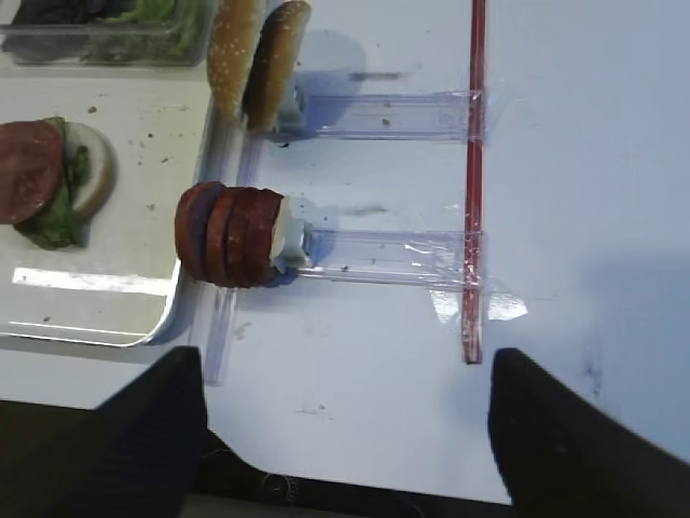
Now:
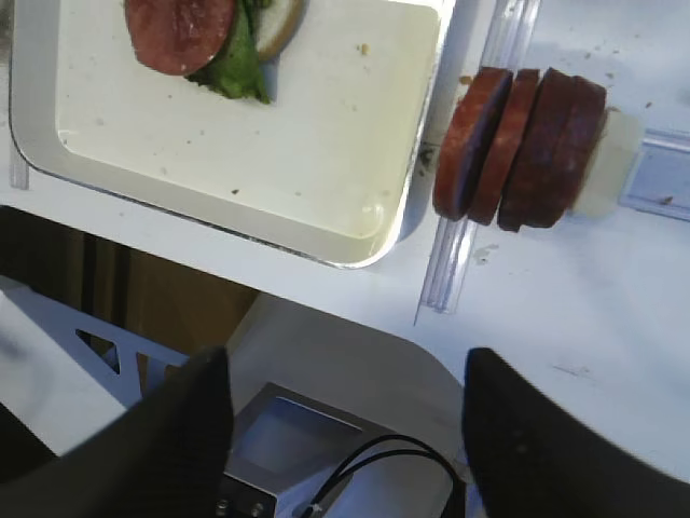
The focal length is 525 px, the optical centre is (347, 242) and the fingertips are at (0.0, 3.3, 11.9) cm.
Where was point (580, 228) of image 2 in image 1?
[300, 297]
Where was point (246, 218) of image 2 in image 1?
[52, 332]
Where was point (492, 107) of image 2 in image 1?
[210, 199]
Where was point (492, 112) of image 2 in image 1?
[210, 202]
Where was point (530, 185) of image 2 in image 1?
[239, 240]
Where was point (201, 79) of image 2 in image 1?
[28, 229]
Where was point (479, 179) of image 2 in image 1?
[206, 238]
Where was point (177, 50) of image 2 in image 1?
[11, 207]
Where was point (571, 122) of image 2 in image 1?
[257, 202]
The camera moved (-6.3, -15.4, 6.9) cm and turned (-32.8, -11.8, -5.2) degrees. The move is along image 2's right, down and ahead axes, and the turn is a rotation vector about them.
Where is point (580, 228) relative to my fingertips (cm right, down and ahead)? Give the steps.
Same point in image 1: (300, 297)
Lens distortion: small
Without the rotation = (300, 297) rotated by (32.8, 11.8, 5.2) degrees = (422, -24)
Disparity in y = -24 - 228 = -252 px
Pixels from centre = -24 - 242 = -266 px
Depth = (focal length · move down - pixels from centre · move ahead) / disparity = (525 · (-15.4) - (-266) · 6.9) / (-252) = (-8085 - (-1835.4)) / (-252) = -6249.6 / (-252) = 24.8 cm
Right of the camera = (x - centre x) · depth / focal length = (580 - 347) · 24.8 / 525 = 11.0 cm
Down from the camera = (y - centre y) · depth / focal length = (228 - 242) · 24.8 / 525 = -0.7 cm
Offset = (right, down, depth) - fingertips = (11.0, -0.7, 24.8) - (0.0, 3.3, 11.9) = (11.0, -4.0, 12.9) cm
Between the fingers? no
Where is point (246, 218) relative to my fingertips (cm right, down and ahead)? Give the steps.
Same point in image 1: (52, 332)
Lens distortion: small
Without the rotation = (52, 332) rotated by (32.8, 11.8, 5.2) degrees = (173, 0)
Disparity in y = 0 - 218 = -218 px
Pixels from centre = 0 - 242 = -242 px
Depth = (focal length · move down - pixels from centre · move ahead) / disparity = (525 · (-15.4) - (-242) · 6.9) / (-218) = (-8085 - (-1669.8)) / (-218) = -6415.2 / (-218) = 29.4 cm
Right of the camera = (x - centre x) · depth / focal length = (246 - 347) · 29.4 / 525 = -5.7 cm
Down from the camera = (y - centre y) · depth / focal length = (218 - 242) · 29.4 / 525 = -1.3 cm
Offset = (right, down, depth) - fingertips = (-5.7, -1.3, 29.4) - (0.0, 3.3, 11.9) = (-5.7, -4.6, 17.5) cm
Between the fingers? no
